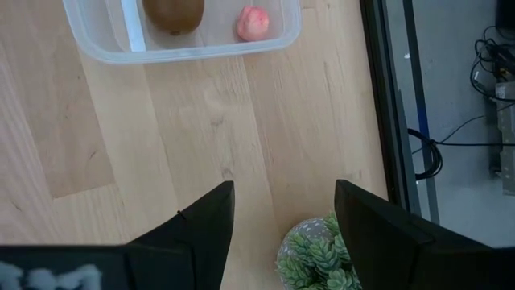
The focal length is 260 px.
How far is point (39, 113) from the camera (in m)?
0.20
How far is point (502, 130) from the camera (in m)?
1.59
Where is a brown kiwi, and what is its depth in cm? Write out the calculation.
Location: (174, 15)
Edge pixels: (148, 17), (201, 17)
Span in pixels = 201 - 148 = 53 px
Real span ≈ 4.1 cm
Depth = focal length · real span / span in pixels = 260 · 4.1 / 53 = 20.1 cm
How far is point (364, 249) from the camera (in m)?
0.08
